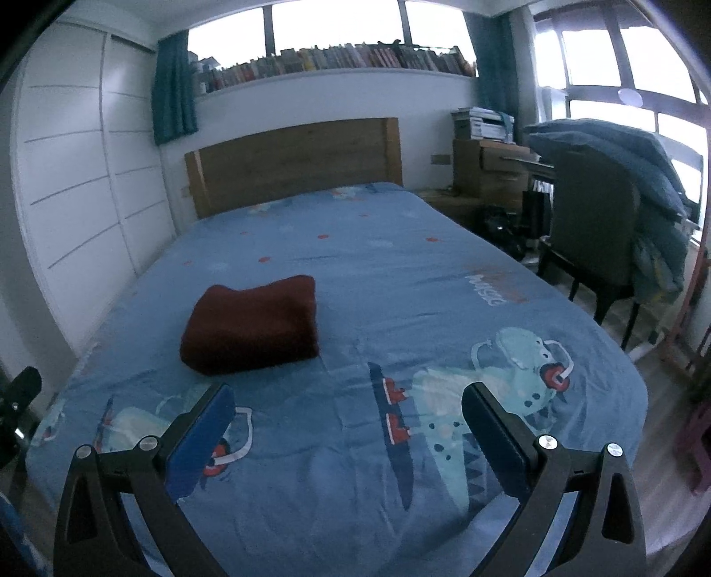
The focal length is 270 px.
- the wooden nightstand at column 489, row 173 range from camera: 150.2 cm
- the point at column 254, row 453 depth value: 31.0 cm
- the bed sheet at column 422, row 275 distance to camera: 65.8 cm
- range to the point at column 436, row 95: 148.4 cm
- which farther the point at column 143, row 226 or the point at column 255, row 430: the point at column 143, row 226
